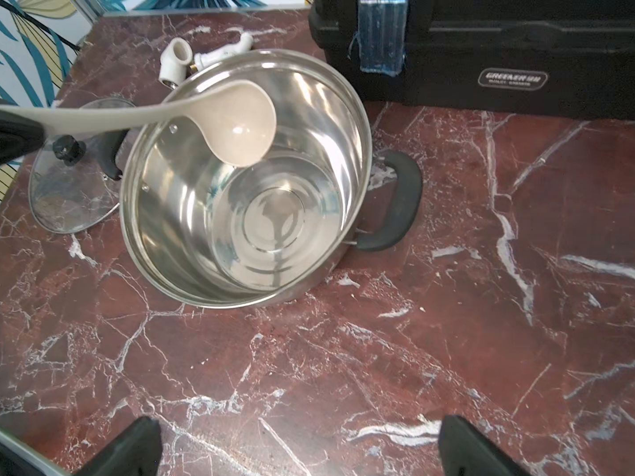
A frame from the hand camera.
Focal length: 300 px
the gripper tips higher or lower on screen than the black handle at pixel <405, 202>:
lower
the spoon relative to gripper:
6.9 cm left, then 7.5 cm up, then 29.1 cm forward
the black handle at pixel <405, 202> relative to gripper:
8.2 cm right, then 2.3 cm up, then 16.2 cm forward
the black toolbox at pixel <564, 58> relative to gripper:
24.3 cm right, then 12.1 cm up, then 26.0 cm forward
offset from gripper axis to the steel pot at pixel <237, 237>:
8.2 cm left, then 6.5 cm down
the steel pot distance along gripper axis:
31.0 cm
